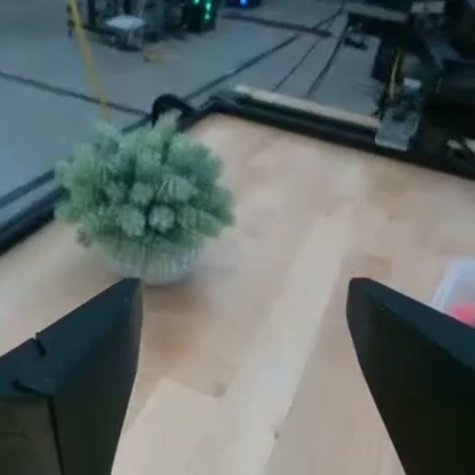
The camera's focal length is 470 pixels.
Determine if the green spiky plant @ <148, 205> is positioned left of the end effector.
yes
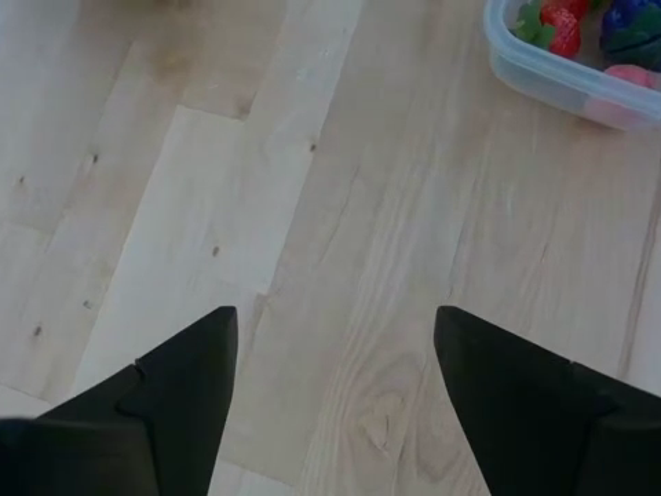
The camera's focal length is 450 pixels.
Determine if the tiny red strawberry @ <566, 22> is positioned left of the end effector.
no
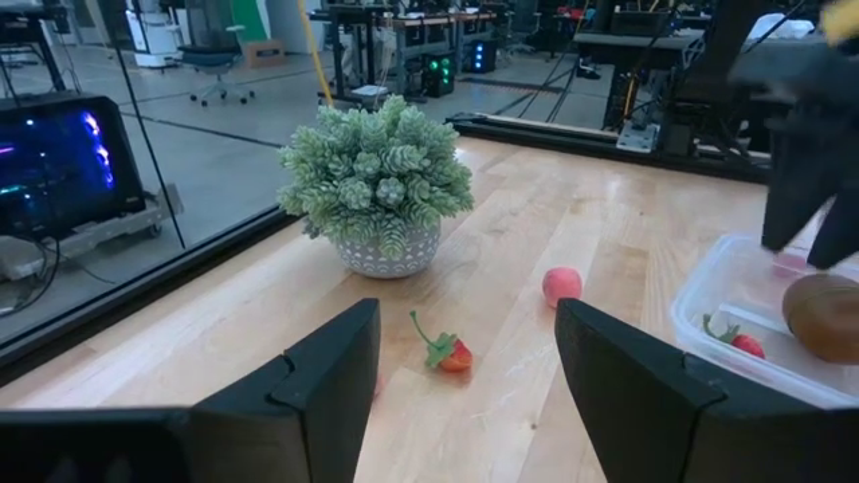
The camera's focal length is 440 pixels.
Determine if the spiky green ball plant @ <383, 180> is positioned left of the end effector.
yes
